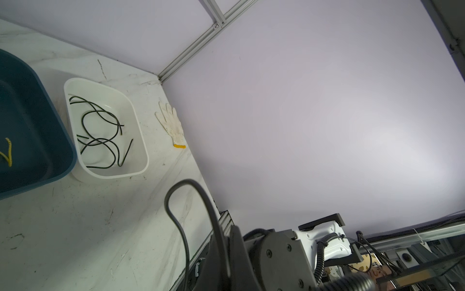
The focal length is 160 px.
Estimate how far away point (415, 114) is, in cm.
54.6
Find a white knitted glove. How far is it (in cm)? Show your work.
Pixel: (170, 121)
Opposite edges: (159, 102), (185, 146)
Size in pixels = sqrt((185 - 159)^2 + (146 - 102)^2) = 51 px
Physical size ≈ 21.7 cm
Depth = focal length * physical size / size in pixels = 160 * 21.7 / 51 = 68.1 cm
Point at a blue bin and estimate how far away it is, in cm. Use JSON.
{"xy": [44, 156], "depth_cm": 32.6}
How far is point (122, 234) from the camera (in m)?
0.389
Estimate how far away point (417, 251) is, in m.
0.541
